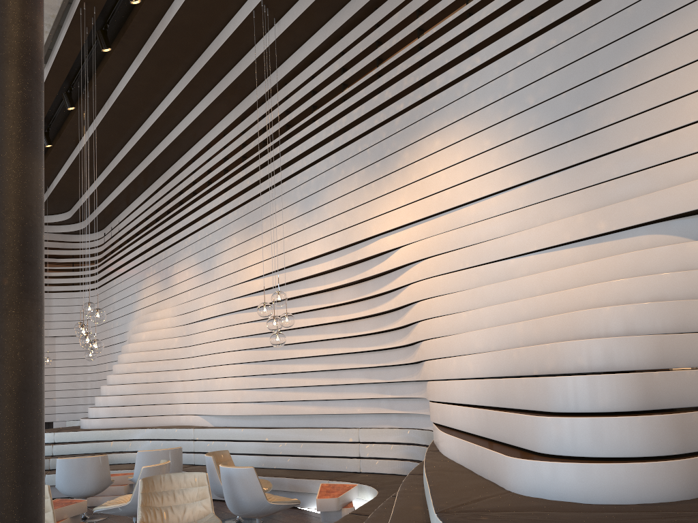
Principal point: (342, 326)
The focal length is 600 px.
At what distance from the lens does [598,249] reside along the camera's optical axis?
3977 mm

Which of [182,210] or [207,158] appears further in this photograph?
[182,210]

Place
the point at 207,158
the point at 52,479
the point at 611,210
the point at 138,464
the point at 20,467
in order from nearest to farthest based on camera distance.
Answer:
the point at 20,467, the point at 611,210, the point at 138,464, the point at 52,479, the point at 207,158

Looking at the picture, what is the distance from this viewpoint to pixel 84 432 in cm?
949

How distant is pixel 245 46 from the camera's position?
7308 millimetres

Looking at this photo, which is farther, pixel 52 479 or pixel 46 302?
pixel 46 302

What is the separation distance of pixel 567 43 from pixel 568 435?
9.82 ft

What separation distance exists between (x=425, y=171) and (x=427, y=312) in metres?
1.26

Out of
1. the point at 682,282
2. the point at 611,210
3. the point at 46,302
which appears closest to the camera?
the point at 682,282

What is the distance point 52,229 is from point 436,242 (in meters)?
12.1

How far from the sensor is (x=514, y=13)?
4598mm

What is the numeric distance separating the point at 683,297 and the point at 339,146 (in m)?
4.03

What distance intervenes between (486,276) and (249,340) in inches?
165

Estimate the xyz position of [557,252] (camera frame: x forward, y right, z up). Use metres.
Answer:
(4.23, 1.52, 0.52)

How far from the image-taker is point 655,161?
12.2 feet

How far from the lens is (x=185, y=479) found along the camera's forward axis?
16.8ft

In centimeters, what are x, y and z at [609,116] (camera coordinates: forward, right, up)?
(396, 177, 139)

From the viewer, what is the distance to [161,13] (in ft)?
23.5

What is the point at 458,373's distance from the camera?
4.59m

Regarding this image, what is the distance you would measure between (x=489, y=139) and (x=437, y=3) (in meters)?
1.66

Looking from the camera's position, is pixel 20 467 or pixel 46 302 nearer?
pixel 20 467

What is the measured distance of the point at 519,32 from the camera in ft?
15.0

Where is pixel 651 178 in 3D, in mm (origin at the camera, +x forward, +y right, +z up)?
(3742, 1926, 925)
